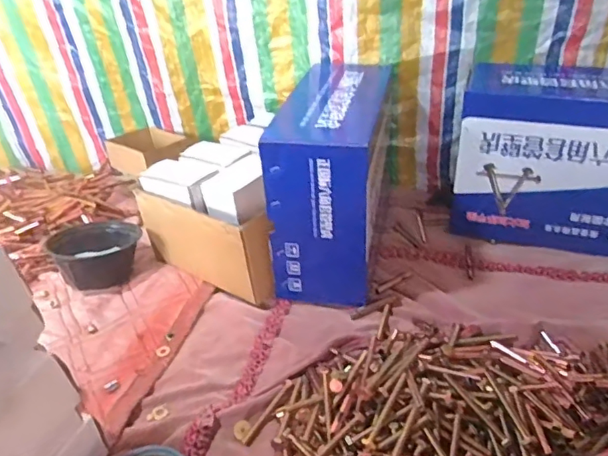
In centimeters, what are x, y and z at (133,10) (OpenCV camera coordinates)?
(-35.9, -46.0, 111.5)

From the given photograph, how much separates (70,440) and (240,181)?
0.485 meters

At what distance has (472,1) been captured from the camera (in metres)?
0.936

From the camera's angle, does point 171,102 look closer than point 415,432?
No

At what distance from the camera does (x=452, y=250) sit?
1.001 meters

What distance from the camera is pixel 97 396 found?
0.753 metres

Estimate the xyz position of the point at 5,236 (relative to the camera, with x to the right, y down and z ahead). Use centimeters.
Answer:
(-60.0, 1.6, 107.7)

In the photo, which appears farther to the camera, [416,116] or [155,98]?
[155,98]

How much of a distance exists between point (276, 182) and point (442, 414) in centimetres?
39.2

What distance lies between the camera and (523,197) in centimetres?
95.2

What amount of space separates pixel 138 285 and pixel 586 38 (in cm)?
94.2

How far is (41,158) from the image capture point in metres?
1.460

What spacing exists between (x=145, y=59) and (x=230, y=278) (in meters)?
0.579

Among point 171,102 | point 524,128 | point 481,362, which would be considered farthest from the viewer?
point 171,102

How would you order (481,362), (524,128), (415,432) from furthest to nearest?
(524,128)
(481,362)
(415,432)

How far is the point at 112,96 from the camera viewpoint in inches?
50.44

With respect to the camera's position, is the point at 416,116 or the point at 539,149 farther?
the point at 416,116

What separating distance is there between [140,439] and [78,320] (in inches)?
11.76

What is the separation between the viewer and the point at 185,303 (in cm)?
90.1

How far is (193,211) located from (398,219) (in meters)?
0.438

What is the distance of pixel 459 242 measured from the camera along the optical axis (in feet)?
3.368

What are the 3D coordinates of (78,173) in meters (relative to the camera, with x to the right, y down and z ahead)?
(-0.616, -0.149, 1.455)

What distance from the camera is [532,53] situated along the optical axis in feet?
3.257
